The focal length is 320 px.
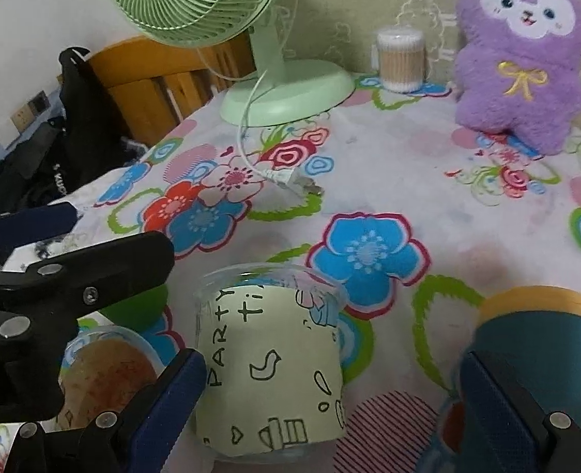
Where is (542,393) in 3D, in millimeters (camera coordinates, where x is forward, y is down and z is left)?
(78, 56, -91)

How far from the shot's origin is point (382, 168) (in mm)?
255

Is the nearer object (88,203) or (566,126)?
(566,126)

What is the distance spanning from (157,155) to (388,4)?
13.54 inches

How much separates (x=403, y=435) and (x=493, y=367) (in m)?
0.073

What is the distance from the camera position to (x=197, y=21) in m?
0.241

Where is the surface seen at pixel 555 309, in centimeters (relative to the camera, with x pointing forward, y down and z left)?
(9.3, 2.8, -10.7)

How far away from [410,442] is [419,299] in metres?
0.082

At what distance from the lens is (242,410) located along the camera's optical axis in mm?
97

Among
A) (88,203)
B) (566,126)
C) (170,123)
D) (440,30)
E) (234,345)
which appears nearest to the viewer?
(234,345)

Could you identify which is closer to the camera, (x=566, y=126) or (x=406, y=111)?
(x=566, y=126)

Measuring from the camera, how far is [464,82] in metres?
0.250

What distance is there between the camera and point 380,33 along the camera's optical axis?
311 millimetres

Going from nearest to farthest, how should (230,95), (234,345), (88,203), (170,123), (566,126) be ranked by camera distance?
1. (234,345)
2. (566,126)
3. (230,95)
4. (88,203)
5. (170,123)

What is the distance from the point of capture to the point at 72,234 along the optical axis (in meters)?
0.315

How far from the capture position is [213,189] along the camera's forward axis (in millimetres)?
288

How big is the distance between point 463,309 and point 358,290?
65 millimetres

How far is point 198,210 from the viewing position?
0.891 ft

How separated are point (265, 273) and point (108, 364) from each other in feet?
0.395

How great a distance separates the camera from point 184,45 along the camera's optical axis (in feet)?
0.953

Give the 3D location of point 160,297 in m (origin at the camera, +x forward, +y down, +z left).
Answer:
(0.211, 0.041, 0.093)

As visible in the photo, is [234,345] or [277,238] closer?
[234,345]

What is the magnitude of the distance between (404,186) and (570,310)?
16.4 centimetres
